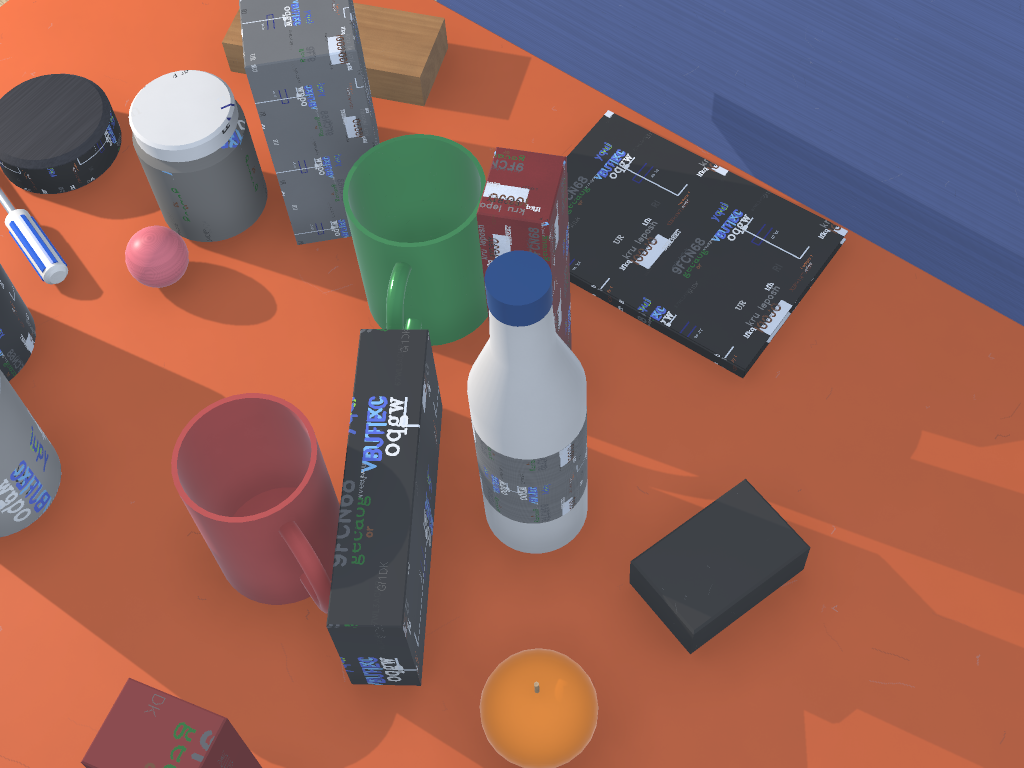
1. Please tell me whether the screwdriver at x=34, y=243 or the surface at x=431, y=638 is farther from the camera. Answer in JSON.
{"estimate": "screwdriver at x=34, y=243"}
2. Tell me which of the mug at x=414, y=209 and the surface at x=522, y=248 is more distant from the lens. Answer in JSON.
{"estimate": "mug at x=414, y=209"}
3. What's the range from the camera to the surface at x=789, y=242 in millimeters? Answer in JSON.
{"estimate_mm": 904}
